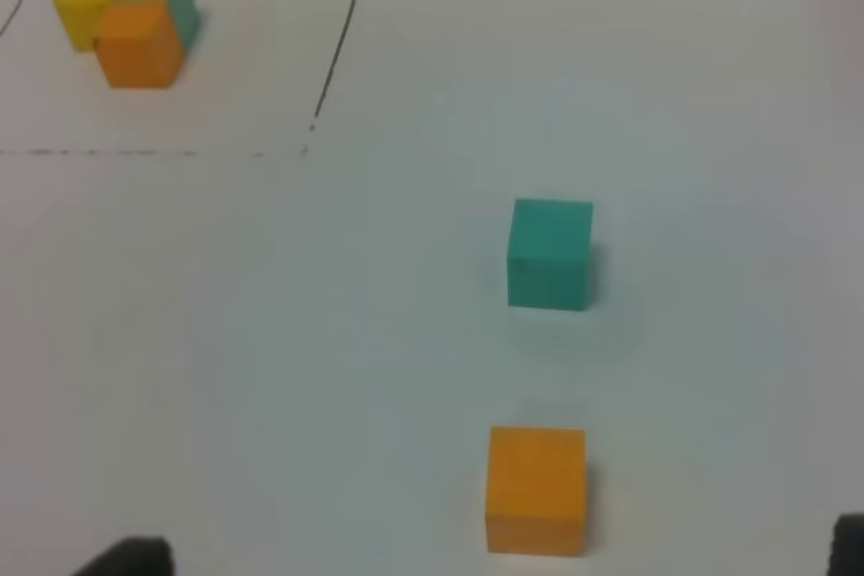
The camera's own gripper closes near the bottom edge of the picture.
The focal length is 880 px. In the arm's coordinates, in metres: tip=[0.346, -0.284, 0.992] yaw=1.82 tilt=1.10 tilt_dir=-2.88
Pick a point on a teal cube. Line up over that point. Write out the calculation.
Teal cube: pixel (550, 234)
Spot straight below the gripper: below the image
Error right in the image ~ 0.044 m
Error up in the image ~ 0.270 m
Image right, in the arm's axes = (cos(yaw), sin(yaw)) = (cos(1.82), sin(1.82)) = (-0.247, 0.969)
Image up, in the arm's axes = (-sin(yaw), cos(yaw)) = (-0.969, -0.247)
Move = error right * image right + error up * image up = 0.044 * (-0.247, 0.969) + 0.270 * (-0.969, -0.247) = (-0.272, -0.024) m
New position = tip + move = (0.346, -0.284) + (-0.272, -0.024) = (0.074, -0.308) m
Distance to move = sqrt((-0.272)**2 + (-0.024)**2) = 0.273 m
Already lined up (within 0.02 m)? 0.273 >= 0.02, so no
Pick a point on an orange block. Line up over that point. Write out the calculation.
Orange block: pixel (537, 475)
Spot straight below the gripper: below the image
Error right in the image ~ 0.028 m
Error up in the image ~ 0.135 m
Image right, in the arm's axes = (cos(yaw), sin(yaw)) = (cos(1.82), sin(1.82)) = (-0.247, 0.969)
Image up, in the arm's axes = (-sin(yaw), cos(yaw)) = (-0.969, -0.247)
Move = error right * image right + error up * image up = 0.028 * (-0.247, 0.969) + 0.135 * (-0.969, -0.247) = (-0.138, -0.006) m
New position = tip + move = (0.346, -0.284) + (-0.138, -0.006) = (0.208, -0.290) m
Distance to move = sqrt((-0.138)**2 + (-0.006)**2) = 0.138 m
Already lined up (within 0.02 m)? 0.138 >= 0.02, so no
